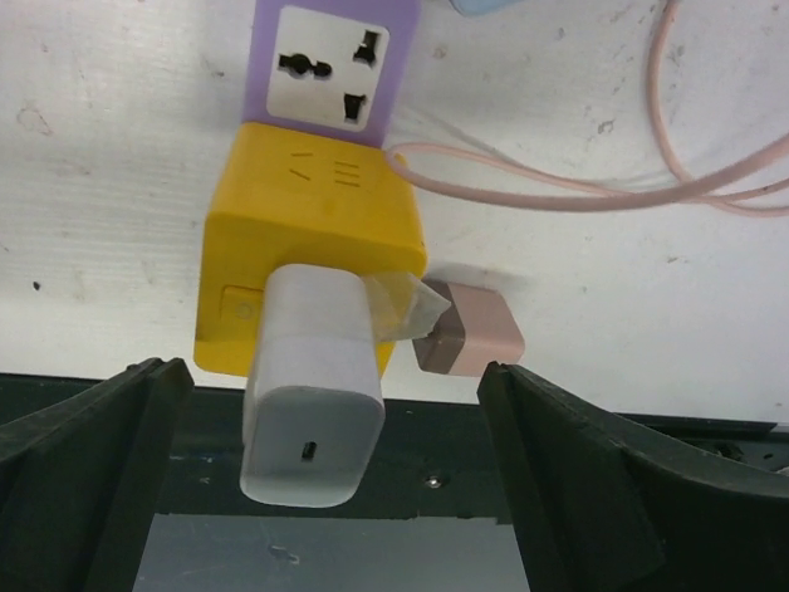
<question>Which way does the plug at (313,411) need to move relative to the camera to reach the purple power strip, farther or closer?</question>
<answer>Farther</answer>
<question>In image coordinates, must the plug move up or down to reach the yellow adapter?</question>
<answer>Up</answer>
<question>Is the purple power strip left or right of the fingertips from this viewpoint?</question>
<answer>Right</answer>
